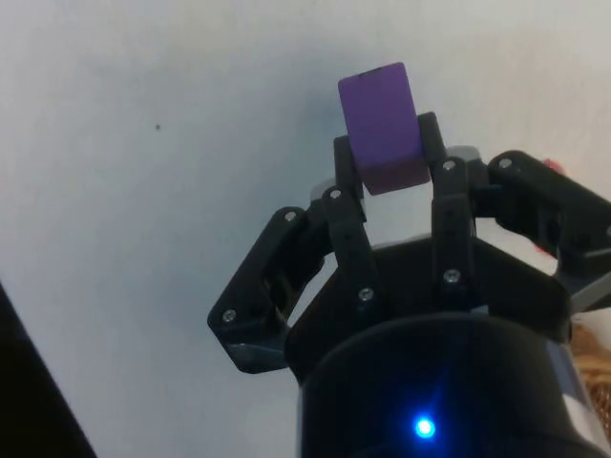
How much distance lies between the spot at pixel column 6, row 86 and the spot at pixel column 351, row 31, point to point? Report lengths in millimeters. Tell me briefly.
My estimate is 212 millimeters.
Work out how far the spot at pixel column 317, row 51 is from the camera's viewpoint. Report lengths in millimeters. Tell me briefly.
I'd estimate 319 millimeters.
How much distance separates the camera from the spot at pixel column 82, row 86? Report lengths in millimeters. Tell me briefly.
349 millimeters from the camera.
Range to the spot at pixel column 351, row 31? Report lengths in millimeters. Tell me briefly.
Depth: 311 millimeters.
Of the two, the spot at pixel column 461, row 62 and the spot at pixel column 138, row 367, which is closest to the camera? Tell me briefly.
That's the spot at pixel column 461, row 62.
